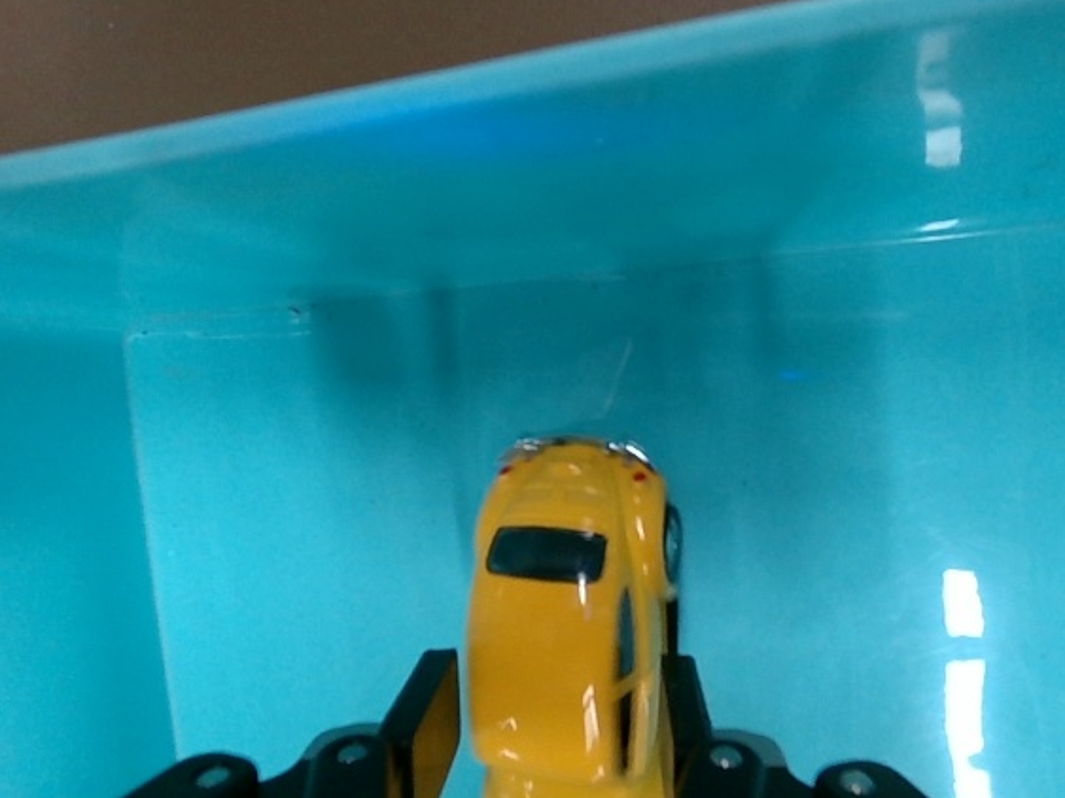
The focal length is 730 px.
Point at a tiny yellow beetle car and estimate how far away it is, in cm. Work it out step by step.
Pixel: (566, 657)
Edge pixels: (466, 658), (670, 657)
Size in the image = √((670 − 466)² + (658 − 657)²) = 204 px
True size ≈ 4.2 cm
Distance = focal length × true size ÷ size in the image = 730 × 4.2 ÷ 204 = 15.0 cm
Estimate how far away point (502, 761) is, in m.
0.146
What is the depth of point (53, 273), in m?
0.151
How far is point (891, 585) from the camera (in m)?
0.170
